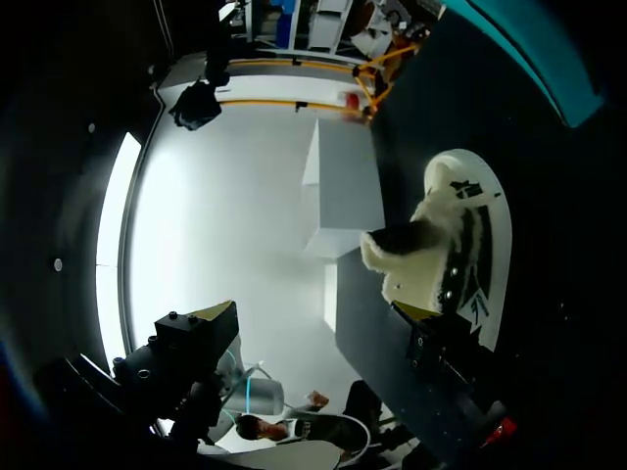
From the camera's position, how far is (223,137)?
1720 millimetres

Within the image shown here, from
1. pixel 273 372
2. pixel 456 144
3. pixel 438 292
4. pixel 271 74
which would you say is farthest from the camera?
pixel 271 74

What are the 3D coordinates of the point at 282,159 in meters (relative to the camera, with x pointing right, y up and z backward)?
(-0.290, 0.663, -1.759)

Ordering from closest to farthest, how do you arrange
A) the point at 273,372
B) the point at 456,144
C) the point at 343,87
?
the point at 456,144
the point at 273,372
the point at 343,87

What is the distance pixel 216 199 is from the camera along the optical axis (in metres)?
1.60

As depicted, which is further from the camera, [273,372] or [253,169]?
[253,169]

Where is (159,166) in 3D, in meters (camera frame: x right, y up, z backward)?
(-1.567, 0.666, -1.573)

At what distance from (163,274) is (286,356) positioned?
1255 millimetres

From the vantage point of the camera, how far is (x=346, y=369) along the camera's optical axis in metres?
1.54

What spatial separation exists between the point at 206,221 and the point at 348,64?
2193 mm

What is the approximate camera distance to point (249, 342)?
1427mm

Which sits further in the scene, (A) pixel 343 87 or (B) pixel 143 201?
(A) pixel 343 87

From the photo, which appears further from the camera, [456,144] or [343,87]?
[343,87]

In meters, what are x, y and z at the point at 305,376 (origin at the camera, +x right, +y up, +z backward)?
(-0.084, -1.217, -1.453)

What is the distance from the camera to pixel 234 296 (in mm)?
1481

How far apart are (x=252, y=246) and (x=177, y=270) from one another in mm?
698

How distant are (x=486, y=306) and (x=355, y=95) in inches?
96.68

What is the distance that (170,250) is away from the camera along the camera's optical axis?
1455 mm

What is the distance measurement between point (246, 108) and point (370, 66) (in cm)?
140.6

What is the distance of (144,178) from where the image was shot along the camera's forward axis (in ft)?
5.01

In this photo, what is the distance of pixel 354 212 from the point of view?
411mm

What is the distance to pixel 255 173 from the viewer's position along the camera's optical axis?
1693mm

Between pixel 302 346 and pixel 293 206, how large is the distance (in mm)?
1161
